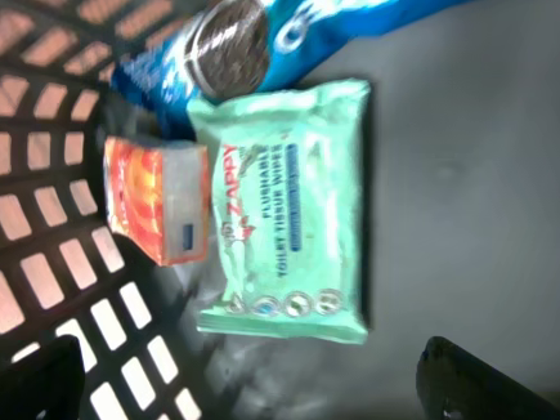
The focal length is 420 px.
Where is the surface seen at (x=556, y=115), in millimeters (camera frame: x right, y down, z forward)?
(120, -41, 190)

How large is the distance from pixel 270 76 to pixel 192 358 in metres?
0.171

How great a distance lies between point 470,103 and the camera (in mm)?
197

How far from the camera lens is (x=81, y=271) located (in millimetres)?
210

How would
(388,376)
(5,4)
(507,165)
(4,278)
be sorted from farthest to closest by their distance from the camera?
(388,376) > (507,165) > (4,278) > (5,4)

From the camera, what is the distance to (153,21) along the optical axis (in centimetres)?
18.0

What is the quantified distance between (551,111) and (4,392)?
0.219 meters

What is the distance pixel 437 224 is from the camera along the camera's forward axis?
0.210 metres

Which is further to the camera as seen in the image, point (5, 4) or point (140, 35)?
point (140, 35)

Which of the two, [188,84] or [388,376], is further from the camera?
[388,376]

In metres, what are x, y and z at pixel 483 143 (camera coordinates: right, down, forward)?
(0.093, -0.030, 0.199)

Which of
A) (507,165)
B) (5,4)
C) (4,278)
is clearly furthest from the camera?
(507,165)

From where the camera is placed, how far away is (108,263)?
0.227 metres

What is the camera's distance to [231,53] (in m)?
0.182

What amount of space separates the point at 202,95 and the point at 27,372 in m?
0.147

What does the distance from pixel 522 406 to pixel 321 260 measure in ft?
0.448

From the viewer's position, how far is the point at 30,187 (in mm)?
197

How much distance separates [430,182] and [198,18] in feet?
0.433

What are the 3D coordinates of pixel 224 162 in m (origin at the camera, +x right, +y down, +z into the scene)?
(-0.026, -0.021, 0.190)

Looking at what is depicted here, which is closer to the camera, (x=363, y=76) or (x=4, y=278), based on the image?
(x=4, y=278)

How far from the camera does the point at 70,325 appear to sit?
0.193 meters

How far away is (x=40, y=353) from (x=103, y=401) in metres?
0.135

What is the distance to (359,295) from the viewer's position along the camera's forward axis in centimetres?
21.6
